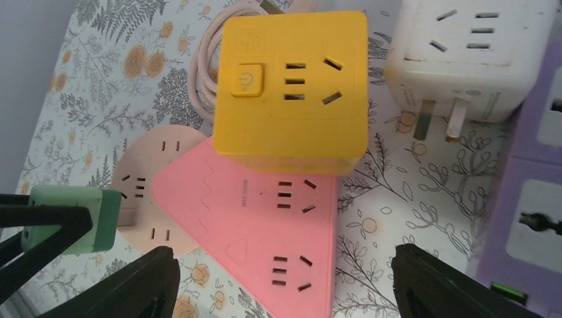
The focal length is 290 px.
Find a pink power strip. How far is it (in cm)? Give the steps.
Location: (256, 216)
Endpoints: (154, 198), (334, 256)
Apparent span = √((334 - 154)² + (256 - 198)²) = 189 px
True span ≈ 11.7 cm
Distance from the camera = focal length × true span / apparent span = 290 × 11.7 / 189 = 18.0 cm
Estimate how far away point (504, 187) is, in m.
0.123
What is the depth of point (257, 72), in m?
0.109
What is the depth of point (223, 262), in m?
0.165
